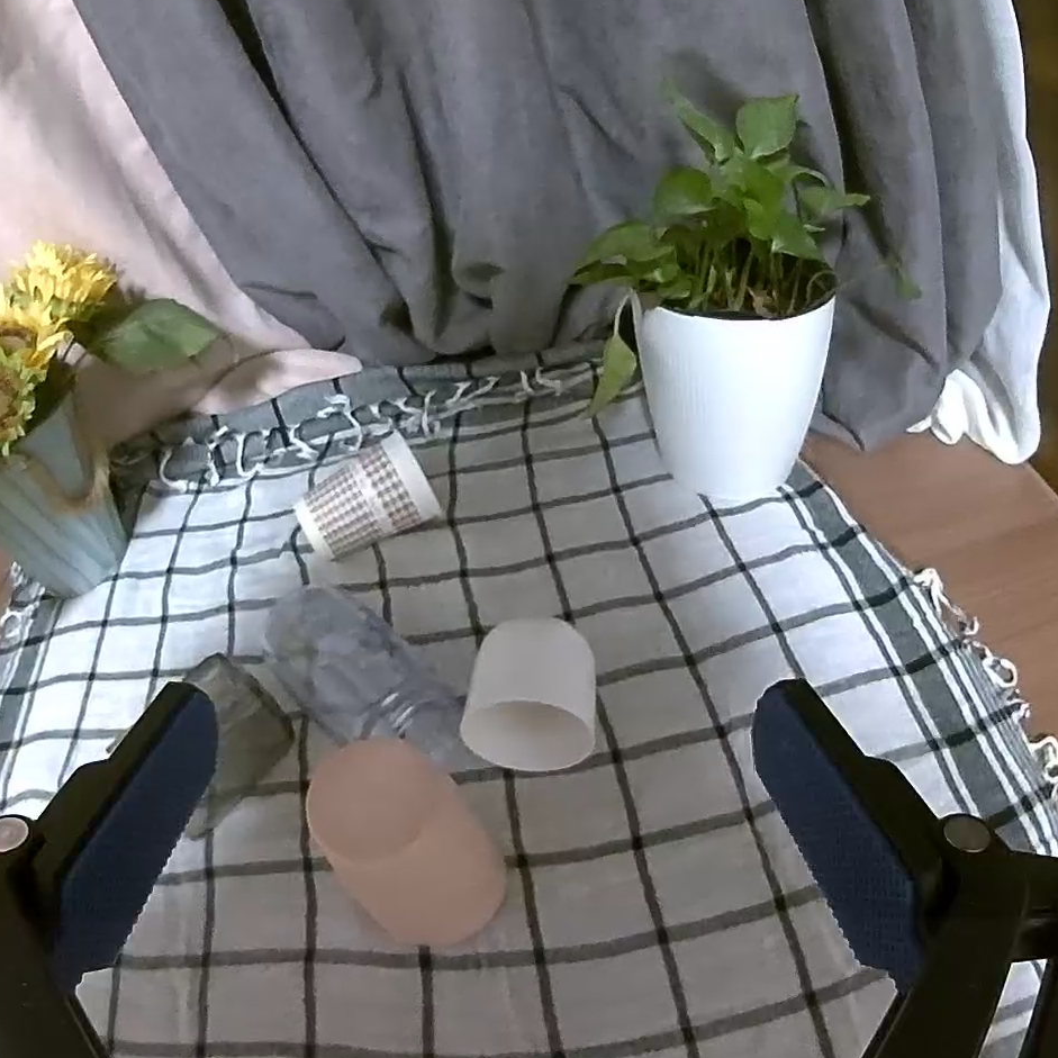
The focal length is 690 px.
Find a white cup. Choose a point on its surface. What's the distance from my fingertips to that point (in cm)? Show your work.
Where the fingertips would meet: at (487, 683), depth ≈ 12.9 cm
White cup: at (527, 719), depth ≈ 32.6 cm
Ahead = object depth - fingertip depth = 32.6 - 12.9 = 19.7 cm
Right of the fingertips ≈ 2.1 cm
Down from the fingertips ≈ 7.4 cm
Total distance = sqrt(ahead^2 + right^2 + down^2) = sqrt(19.7^2 + 2.1^2 + 7.4^2) = 21.1 cm
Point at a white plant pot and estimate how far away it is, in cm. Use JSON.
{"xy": [733, 385], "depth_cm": 41.1}
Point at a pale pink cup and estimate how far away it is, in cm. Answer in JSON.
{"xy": [390, 821], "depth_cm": 23.8}
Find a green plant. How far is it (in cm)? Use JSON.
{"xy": [728, 242], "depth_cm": 40.5}
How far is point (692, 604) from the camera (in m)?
0.421
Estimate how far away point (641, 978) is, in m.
0.255
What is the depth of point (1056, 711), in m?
0.295
